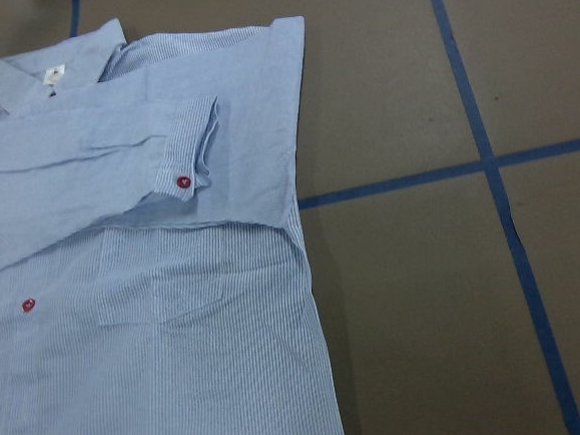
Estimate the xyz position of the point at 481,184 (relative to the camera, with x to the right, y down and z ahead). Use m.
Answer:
(0.147, -0.025, 0.358)

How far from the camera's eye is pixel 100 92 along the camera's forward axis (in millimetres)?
489

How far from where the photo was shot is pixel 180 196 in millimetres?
398

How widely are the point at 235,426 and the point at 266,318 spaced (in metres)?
0.080

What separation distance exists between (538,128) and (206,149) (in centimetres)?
27.9

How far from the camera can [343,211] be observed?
378 mm

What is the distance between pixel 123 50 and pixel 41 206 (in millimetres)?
187

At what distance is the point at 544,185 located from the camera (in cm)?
34.6

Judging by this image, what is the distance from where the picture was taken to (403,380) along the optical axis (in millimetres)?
321

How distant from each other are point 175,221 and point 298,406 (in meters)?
0.187

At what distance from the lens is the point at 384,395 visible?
320 millimetres

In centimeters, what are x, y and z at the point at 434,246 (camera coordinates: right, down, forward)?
(10.8, 2.1, 34.9)

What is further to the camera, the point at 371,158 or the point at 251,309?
the point at 371,158

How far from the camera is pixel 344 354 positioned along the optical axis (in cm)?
33.7

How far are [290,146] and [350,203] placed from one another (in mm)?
73

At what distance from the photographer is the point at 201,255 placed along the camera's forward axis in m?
0.389

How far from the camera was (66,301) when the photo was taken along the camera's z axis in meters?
0.404

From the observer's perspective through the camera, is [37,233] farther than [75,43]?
No

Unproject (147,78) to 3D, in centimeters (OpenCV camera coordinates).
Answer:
(-14.8, -14.4, 48.1)

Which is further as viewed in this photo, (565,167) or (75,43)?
(75,43)

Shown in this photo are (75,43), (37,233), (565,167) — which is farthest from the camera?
(75,43)

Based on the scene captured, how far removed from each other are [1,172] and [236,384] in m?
0.343

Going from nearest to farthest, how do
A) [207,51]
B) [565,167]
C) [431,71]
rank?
[565,167] → [431,71] → [207,51]
